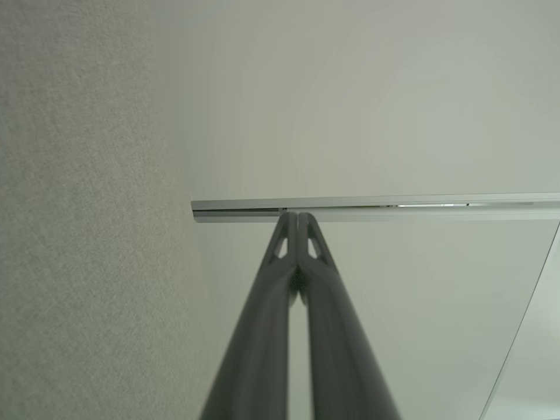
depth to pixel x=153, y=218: 30.6 cm
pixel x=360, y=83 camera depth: 52.7 cm
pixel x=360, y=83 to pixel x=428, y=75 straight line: 12.9 cm
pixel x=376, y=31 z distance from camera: 48.7 cm
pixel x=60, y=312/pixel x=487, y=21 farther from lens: Pixel x=487, y=21
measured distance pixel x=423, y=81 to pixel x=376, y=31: 12.9 cm
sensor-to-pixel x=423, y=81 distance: 51.4 cm
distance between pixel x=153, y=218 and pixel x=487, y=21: 63.0 cm
